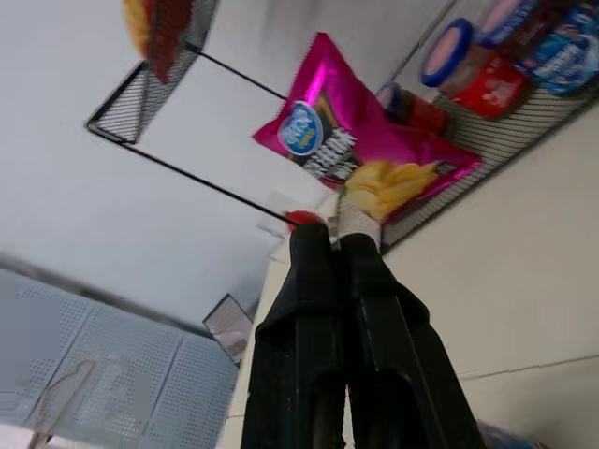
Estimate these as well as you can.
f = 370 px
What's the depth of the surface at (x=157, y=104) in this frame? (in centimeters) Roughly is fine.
37 cm or so.
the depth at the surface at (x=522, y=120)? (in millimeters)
Close to 308 mm.
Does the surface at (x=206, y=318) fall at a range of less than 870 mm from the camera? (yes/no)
no
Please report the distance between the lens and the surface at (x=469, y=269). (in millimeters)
Depth: 296 mm.
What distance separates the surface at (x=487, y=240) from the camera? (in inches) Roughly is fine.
Roughly 12 in from the viewpoint.
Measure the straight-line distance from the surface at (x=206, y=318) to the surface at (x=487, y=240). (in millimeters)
approx 1137 mm
